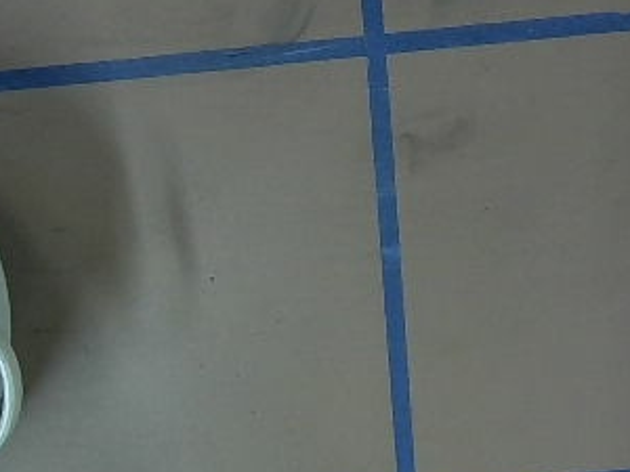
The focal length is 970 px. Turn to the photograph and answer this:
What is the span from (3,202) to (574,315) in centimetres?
29.7

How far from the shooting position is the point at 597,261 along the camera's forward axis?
0.493 metres

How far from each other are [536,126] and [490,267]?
2.93 inches

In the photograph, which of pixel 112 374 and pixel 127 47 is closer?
pixel 127 47

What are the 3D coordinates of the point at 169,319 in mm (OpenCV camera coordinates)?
(-75, 44, 503)

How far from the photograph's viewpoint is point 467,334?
501mm

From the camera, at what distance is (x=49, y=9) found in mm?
474

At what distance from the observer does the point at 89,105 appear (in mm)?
482

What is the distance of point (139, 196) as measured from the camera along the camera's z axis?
0.490 metres

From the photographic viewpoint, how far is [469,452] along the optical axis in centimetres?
51.4

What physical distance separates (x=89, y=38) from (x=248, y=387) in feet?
0.636

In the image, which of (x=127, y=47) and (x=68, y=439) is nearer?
(x=127, y=47)

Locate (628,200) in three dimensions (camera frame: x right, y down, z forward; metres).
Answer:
(0.158, -0.018, 0.486)

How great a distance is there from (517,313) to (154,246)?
189 millimetres

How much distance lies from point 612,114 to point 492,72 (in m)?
0.063

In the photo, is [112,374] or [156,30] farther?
[112,374]

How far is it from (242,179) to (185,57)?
6.6 cm

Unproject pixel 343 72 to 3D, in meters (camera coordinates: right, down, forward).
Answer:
(0.014, -0.080, 0.477)

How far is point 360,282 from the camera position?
19.56 inches

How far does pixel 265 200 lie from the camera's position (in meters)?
0.490

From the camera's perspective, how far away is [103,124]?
0.484 m
